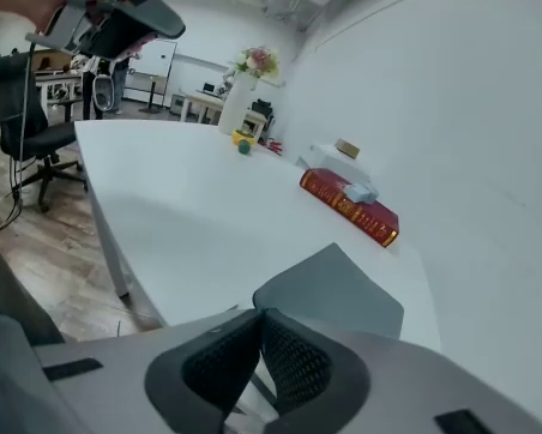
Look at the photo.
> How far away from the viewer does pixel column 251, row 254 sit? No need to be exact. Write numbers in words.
twenty-two centimetres
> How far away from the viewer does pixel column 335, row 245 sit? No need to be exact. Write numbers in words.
thirty-one centimetres
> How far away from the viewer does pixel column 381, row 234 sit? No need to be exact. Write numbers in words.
thirty-nine centimetres
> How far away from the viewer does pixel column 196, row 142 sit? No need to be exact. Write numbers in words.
forty-seven centimetres
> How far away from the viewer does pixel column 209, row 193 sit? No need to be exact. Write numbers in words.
twenty-nine centimetres
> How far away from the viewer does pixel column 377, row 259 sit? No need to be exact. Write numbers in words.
thirty-four centimetres
